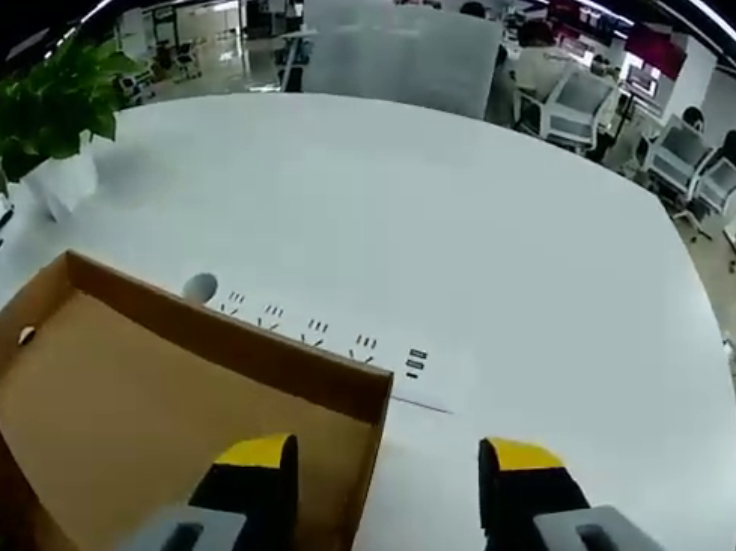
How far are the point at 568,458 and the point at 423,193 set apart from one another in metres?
0.34

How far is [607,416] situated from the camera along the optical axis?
201 millimetres

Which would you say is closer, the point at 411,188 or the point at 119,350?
the point at 119,350

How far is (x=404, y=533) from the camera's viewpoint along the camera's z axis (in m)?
0.15

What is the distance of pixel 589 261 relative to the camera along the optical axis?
33.1cm

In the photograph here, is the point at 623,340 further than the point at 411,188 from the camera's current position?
No

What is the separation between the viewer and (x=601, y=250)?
34.8 cm

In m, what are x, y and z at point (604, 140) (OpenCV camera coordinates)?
(2.309, -1.389, 2.282)

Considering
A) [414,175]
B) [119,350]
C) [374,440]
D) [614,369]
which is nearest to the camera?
[374,440]

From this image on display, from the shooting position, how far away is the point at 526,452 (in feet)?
0.27

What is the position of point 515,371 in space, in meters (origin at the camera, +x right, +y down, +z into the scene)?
(0.123, 0.078, 0.235)

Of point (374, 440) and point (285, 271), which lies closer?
point (374, 440)

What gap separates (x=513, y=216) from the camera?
376mm

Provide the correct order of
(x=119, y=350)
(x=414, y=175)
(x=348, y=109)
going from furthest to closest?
(x=348, y=109)
(x=414, y=175)
(x=119, y=350)

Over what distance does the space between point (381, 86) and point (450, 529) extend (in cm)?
81.3

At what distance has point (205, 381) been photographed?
16.7 cm

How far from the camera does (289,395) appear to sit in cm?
16.8

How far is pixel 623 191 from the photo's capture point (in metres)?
0.48

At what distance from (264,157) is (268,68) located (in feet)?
14.45

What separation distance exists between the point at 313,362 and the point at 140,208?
0.41 m

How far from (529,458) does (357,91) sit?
0.81 m

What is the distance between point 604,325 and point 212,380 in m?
0.36

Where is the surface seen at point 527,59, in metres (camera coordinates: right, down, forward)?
(0.985, -1.390, 1.470)
